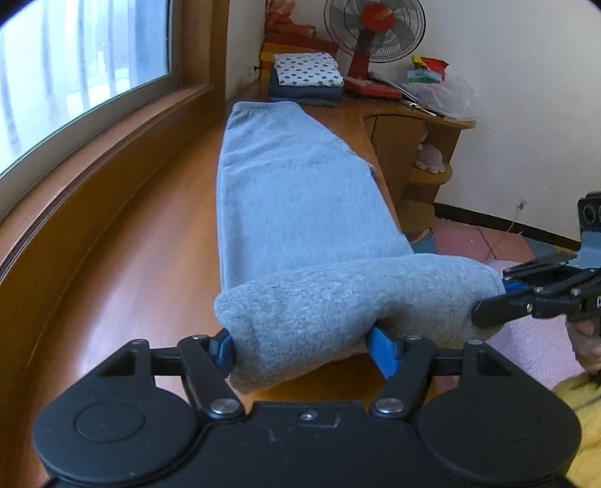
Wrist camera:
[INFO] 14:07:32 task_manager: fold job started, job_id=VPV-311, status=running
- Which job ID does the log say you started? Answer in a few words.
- Job ID VPV-311
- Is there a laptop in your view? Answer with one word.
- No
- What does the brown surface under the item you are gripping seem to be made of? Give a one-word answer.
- Wood
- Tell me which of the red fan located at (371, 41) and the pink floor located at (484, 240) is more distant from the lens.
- The pink floor
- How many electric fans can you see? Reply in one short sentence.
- I can see one electric fan.
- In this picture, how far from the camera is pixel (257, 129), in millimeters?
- 546 millimeters
